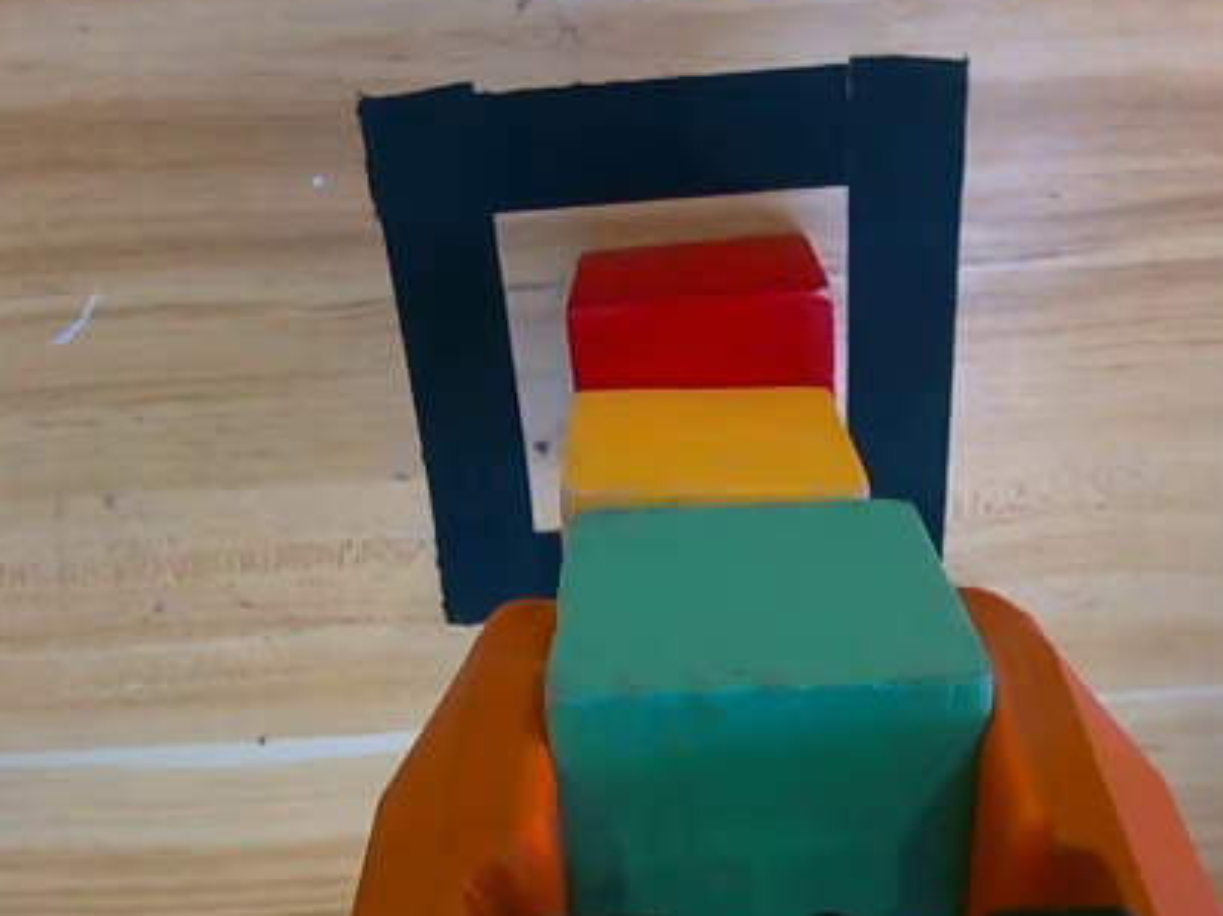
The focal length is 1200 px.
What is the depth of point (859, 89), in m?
0.201
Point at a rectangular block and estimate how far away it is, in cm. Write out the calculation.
Position in the image: (771, 671)
Opposite edges: (549, 733), (986, 719)
Span in the image = sqrt((986 - 549)^2 + (733 - 719)^2) = 437 px
Physical span: about 4.1 cm
Distance from the camera = focal length * physical span / span in the image = 1200 * 4.1 / 437 = 11.3 cm
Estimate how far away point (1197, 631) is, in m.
0.251
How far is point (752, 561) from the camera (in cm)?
13.0
